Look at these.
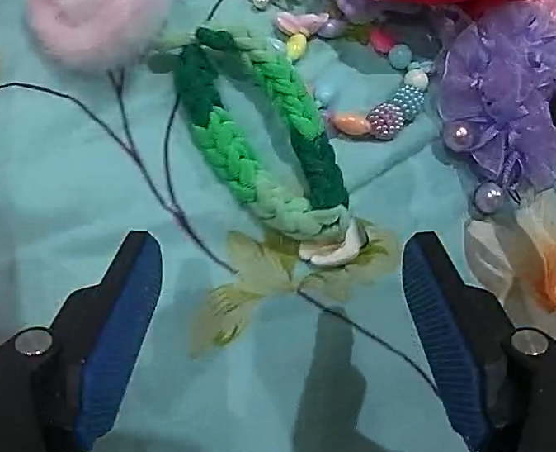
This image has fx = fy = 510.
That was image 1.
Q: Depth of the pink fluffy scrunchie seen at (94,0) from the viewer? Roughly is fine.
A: Measured from the camera, the pink fluffy scrunchie seen at (94,0) is 13 cm away.
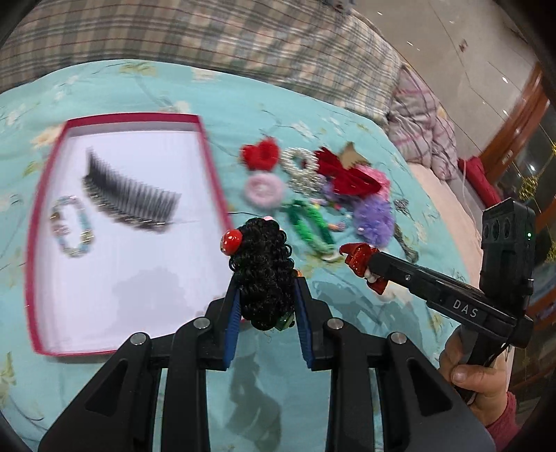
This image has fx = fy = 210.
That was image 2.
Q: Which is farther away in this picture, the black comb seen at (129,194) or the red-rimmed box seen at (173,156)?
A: Looking at the black comb seen at (129,194) and the red-rimmed box seen at (173,156), the one further back is the red-rimmed box.
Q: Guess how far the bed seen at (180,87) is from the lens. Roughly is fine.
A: The bed seen at (180,87) has a depth from the camera of 30 cm.
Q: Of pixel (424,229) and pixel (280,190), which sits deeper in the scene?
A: Between pixel (424,229) and pixel (280,190), the one lying at greater depth is pixel (424,229).
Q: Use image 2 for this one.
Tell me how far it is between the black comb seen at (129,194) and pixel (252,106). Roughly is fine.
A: The estimated distance from pixel (252,106) to the black comb seen at (129,194) is 28 cm.
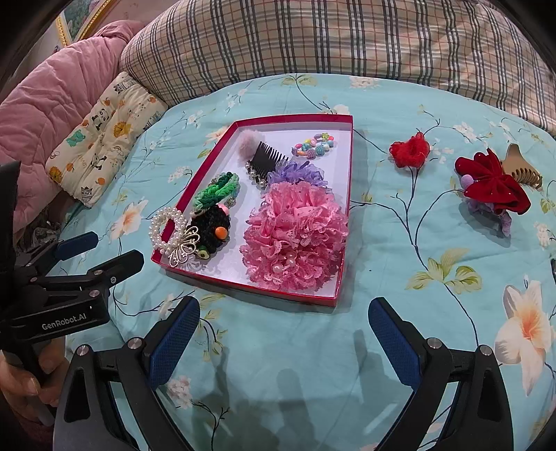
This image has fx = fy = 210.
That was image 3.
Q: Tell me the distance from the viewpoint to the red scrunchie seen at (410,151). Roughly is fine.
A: The red scrunchie seen at (410,151) is at a depth of 22 cm.
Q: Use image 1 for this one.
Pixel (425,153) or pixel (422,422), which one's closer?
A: Comparing pixel (422,422) with pixel (425,153), the nearer to the camera is pixel (422,422).
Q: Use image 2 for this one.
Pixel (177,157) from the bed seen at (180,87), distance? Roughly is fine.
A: A straight line from pixel (177,157) to the bed seen at (180,87) would be 17 cm long.
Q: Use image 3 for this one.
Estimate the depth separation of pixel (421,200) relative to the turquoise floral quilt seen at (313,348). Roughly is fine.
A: Pixel (421,200) is farther from the camera than the turquoise floral quilt seen at (313,348) by 5 cm.
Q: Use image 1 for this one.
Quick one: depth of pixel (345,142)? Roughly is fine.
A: Pixel (345,142) has a depth from the camera of 18 cm.
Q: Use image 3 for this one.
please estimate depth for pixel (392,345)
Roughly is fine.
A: The estimated depth of pixel (392,345) from the camera is 8 cm.
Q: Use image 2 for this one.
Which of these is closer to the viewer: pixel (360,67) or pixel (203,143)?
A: Depth-wise, of pixel (360,67) and pixel (203,143), the nearer is pixel (203,143).
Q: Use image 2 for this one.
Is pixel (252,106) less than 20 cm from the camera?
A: no
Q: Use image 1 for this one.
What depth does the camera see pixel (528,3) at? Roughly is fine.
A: Pixel (528,3) has a depth from the camera of 17 cm.
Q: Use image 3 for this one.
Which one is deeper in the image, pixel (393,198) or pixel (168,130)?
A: Depth comparison of pixel (168,130) and pixel (393,198): the farther is pixel (168,130).
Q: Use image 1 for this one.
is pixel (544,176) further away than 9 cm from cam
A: yes
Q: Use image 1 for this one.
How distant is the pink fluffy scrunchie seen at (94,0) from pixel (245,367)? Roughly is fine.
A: The actual distance between pixel (245,367) and the pink fluffy scrunchie seen at (94,0) is close to 12 cm.
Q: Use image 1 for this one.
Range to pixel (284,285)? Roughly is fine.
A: Pixel (284,285) sits 16 cm from the camera.
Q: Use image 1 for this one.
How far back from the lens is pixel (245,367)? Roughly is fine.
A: The distance from the camera to pixel (245,367) is 15 cm.
